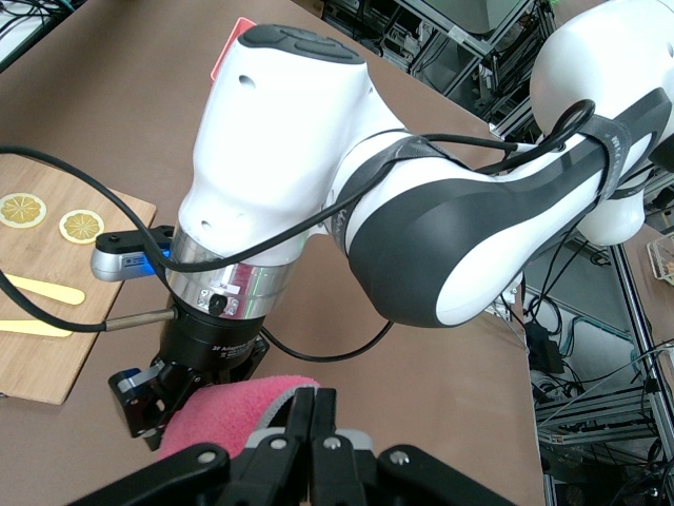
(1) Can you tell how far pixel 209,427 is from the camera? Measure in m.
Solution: The camera is 0.186 m from pixel 209,427.
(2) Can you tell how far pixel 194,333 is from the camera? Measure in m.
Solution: The camera is 0.320 m from pixel 194,333.
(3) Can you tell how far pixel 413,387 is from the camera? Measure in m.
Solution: The camera is 0.800 m from pixel 413,387.
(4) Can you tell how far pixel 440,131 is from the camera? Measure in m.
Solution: The camera is 1.323 m from pixel 440,131.
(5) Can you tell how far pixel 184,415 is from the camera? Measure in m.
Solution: The camera is 0.241 m from pixel 184,415.
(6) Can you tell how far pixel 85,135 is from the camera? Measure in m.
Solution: The camera is 0.732 m from pixel 85,135.
